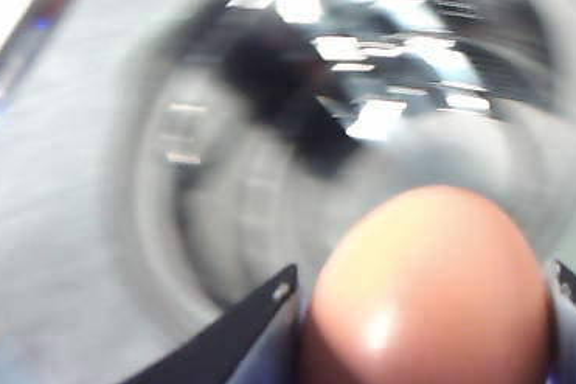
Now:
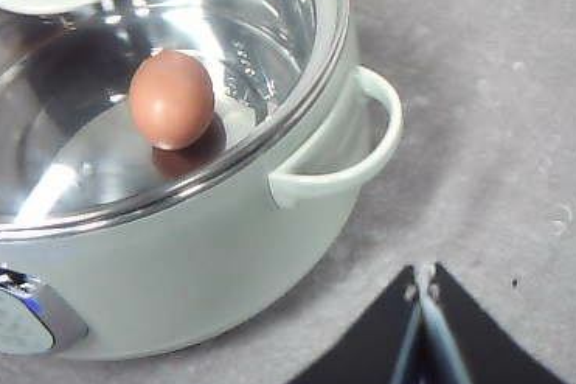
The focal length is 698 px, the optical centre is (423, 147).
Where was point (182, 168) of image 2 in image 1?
hidden
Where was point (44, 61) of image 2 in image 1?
[302, 129]
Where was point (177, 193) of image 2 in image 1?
hidden
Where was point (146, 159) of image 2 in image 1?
hidden
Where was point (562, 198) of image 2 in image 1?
out of view
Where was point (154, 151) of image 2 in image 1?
hidden
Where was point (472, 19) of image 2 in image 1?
out of view
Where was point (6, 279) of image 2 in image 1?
out of view
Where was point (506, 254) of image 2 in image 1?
out of view
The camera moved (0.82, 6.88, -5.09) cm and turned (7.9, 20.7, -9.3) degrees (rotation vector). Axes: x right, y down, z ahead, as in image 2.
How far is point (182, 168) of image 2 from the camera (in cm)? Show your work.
Match in image 1: hidden, so can't triangulate
Estimated depth ≈ 38.0 cm
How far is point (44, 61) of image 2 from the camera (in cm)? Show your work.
Match in image 1: (302, 129)
Lens distortion: small
Corrected for the turn = (302, 129) rotated by (-7.9, -20.7, 9.3) degrees = (8, 186)
Disparity in y = 186 - 61 = 125 px
Pixels from centre = 186 - 147 = 39 px
Depth = (focal length · move down - pixels from centre · move ahead) / disparity = (698 · 6.88 - 39 · (-5.09)) / 125 = (4802.24 - (-198.51)) / 125 = 5000.75 / 125 = 40.0 cm
